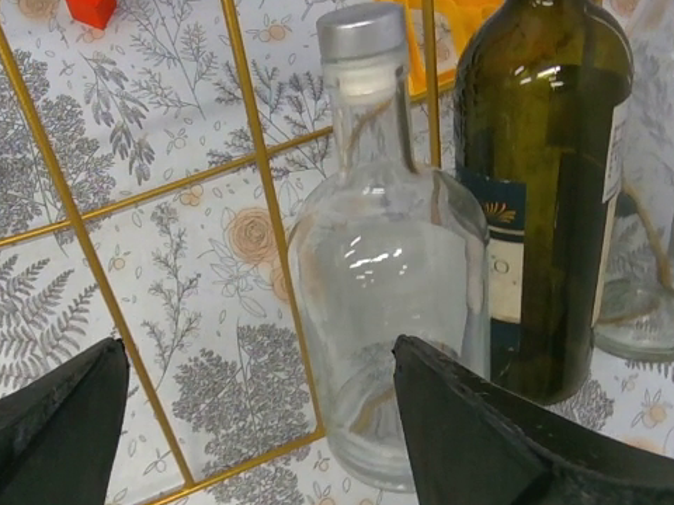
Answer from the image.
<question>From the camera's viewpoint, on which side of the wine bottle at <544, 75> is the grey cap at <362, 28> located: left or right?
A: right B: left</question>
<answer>B</answer>
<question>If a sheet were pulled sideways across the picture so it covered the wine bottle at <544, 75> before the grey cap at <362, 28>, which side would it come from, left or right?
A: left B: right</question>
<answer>B</answer>
